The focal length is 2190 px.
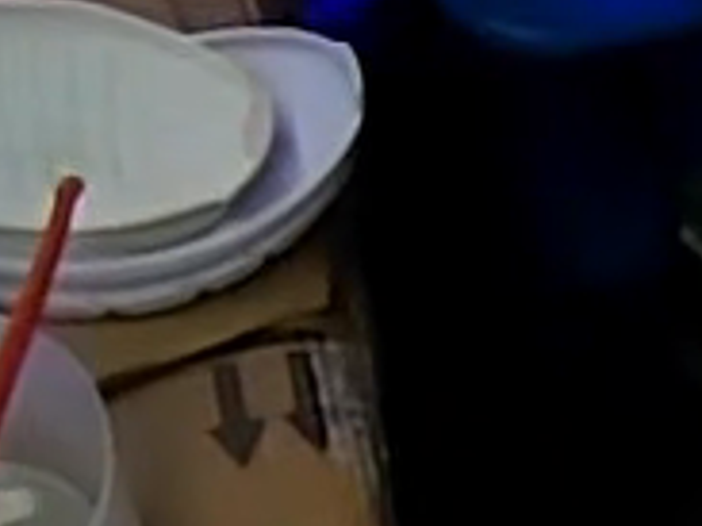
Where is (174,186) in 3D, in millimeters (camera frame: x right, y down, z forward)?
(-58, -25, 721)

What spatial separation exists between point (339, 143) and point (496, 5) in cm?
40.8

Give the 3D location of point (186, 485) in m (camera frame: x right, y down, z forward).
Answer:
(-0.053, 0.071, 0.701)

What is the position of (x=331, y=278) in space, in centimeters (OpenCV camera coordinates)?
(-0.6, 0.5, 74.1)

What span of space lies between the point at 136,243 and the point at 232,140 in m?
0.05

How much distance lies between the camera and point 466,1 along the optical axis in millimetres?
1119

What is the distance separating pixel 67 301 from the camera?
2.338 ft

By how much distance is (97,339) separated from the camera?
716 mm

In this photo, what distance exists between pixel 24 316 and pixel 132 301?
83 millimetres

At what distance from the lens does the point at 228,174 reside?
722 mm

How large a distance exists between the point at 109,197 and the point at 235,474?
100 mm

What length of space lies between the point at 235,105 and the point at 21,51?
0.07 metres

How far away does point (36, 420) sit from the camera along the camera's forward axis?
67.3 centimetres

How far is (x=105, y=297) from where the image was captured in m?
0.71

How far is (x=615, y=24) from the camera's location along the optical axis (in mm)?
1099

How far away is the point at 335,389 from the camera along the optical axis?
0.73m

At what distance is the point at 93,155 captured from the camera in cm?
71.9
